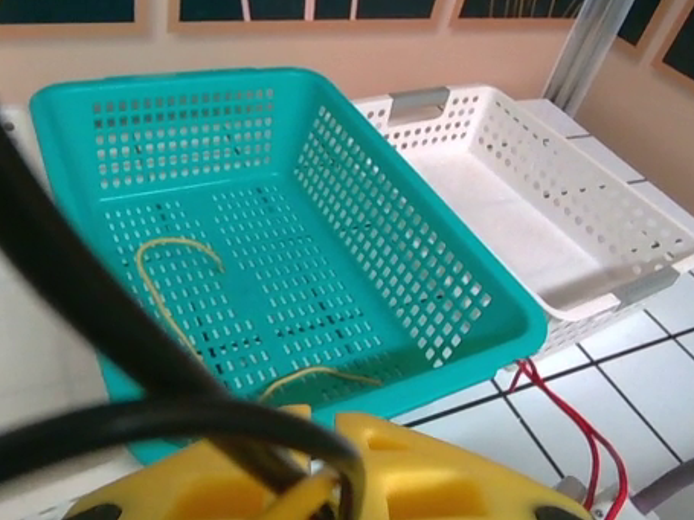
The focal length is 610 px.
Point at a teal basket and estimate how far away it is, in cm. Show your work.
Pixel: (353, 275)
Edge pixels: (178, 323), (379, 134)
Size in the image = √((379 - 178)² + (323 - 134)²) = 276 px
Physical size ≈ 22.3 cm
Distance from the camera = focal length × physical size / size in the image = 610 × 22.3 / 276 = 49.3 cm
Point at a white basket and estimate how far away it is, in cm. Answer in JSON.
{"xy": [574, 232], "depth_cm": 61.9}
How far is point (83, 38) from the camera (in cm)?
56.7
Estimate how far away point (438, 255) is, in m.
0.443
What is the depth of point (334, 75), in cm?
71.8
